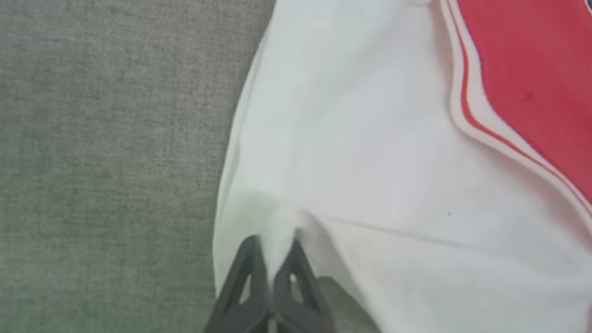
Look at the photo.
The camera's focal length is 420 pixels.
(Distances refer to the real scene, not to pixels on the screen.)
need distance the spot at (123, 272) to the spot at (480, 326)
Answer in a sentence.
The spot at (123, 272) and the spot at (480, 326) sit about 102 millimeters from each other.

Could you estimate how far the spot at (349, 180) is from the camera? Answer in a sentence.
From the lens, the spot at (349, 180) is about 120 millimeters away.

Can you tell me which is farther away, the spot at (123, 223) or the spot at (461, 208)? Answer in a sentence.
Ranking the spot at (123, 223) and the spot at (461, 208) by depth, the farther comes out as the spot at (461, 208).

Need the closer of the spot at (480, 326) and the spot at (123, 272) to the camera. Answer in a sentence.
Looking at the spot at (480, 326) and the spot at (123, 272), what sits nearer the lens is the spot at (123, 272).

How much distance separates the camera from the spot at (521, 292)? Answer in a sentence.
From where the picture was taken, the spot at (521, 292) is about 128 millimeters away.

